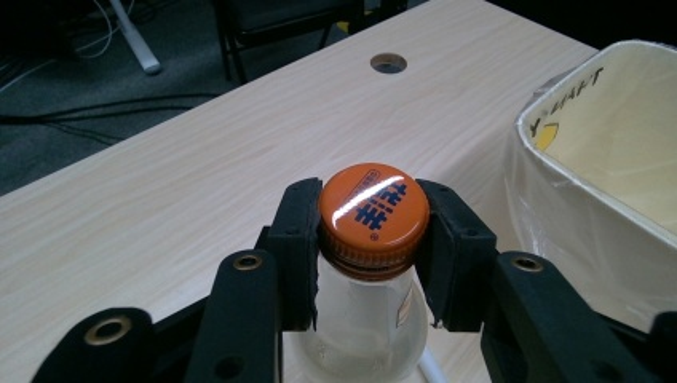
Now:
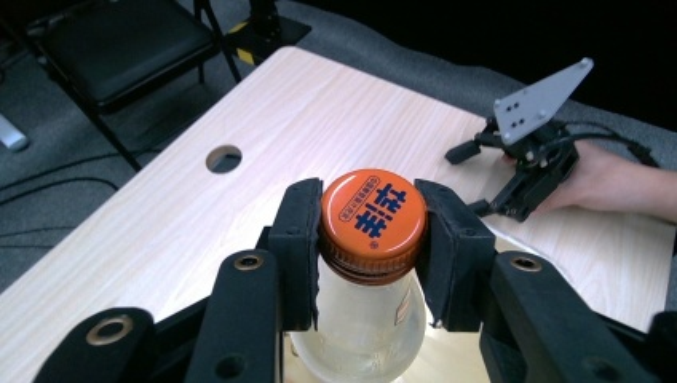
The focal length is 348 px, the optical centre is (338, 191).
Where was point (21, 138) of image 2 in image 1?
[156, 64]
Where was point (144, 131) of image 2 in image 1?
hidden
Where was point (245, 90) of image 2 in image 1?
[413, 15]
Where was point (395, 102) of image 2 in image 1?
[573, 54]
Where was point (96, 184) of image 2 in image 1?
hidden
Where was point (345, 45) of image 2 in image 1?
hidden
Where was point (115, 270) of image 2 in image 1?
[275, 124]
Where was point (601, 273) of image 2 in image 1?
out of view
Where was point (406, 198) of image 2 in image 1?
moved
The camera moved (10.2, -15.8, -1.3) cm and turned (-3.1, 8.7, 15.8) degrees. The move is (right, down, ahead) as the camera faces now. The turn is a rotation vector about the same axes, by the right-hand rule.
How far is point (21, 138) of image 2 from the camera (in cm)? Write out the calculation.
Match in image 1: (156, 64)
Lens distortion: small
Without the rotation = (156, 64) rotated by (3.1, -8.7, -15.8) degrees = (43, 97)
Shift in y = 97 - 138 = -41 px
Pixels from centre = 97 - 191 = -94 px
Depth = (focal length * move down - pixels from centre * move ahead) / shift = (348 * (-15.8) - (-94) * (-1.3)) / (-41) = (-5498.4 - 122.2) / (-41) = -5620.6 / (-41) = 137.1 cm
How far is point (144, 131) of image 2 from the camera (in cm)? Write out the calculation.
Match in image 1: hidden, so can't triangulate
Depth by eye ~ 141.7 cm
